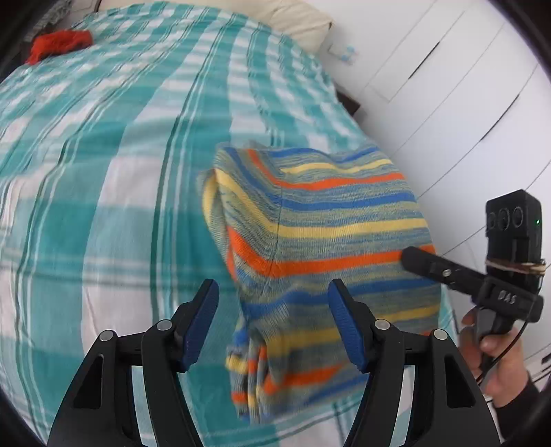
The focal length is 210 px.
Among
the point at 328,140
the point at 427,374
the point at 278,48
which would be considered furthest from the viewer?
the point at 278,48

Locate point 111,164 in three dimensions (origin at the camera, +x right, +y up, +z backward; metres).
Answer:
(-0.206, 0.080, -0.202)

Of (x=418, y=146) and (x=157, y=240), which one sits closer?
(x=157, y=240)

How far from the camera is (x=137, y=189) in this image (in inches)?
8.20

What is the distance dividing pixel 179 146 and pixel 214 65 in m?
0.541

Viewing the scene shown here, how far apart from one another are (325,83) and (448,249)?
1.194 m

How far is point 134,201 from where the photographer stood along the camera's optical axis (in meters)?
0.199

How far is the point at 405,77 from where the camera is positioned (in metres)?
1.087

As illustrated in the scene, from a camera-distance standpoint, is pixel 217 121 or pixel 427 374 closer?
pixel 427 374

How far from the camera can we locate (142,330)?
0.142m

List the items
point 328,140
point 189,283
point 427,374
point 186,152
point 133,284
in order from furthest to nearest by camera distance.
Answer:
point 328,140 > point 186,152 > point 189,283 > point 133,284 > point 427,374

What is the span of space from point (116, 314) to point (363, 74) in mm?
2116

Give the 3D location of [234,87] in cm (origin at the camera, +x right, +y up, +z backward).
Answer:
(-10.9, 39.4, -49.3)

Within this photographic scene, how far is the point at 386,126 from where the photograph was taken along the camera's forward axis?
1318 millimetres

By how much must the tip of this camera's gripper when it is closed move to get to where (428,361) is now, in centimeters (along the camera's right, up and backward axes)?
(5.8, -1.5, 8.0)

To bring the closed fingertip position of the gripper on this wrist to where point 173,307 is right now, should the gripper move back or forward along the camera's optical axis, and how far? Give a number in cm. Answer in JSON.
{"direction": "forward", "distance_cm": 3.7}

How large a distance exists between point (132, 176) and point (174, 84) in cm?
32.9

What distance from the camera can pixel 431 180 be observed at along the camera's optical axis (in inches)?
39.52

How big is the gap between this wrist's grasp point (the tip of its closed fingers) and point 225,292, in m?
0.090

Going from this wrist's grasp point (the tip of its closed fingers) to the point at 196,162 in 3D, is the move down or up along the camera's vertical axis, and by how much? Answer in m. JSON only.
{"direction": "up", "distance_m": 0.124}

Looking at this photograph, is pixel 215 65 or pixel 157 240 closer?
pixel 157 240

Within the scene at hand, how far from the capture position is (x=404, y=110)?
1.155 meters

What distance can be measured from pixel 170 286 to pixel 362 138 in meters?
0.748

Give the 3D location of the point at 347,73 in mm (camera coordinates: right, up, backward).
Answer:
(632, 1333, -1381)

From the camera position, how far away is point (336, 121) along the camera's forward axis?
65.4cm

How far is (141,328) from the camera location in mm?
143

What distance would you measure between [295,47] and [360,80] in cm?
80.9
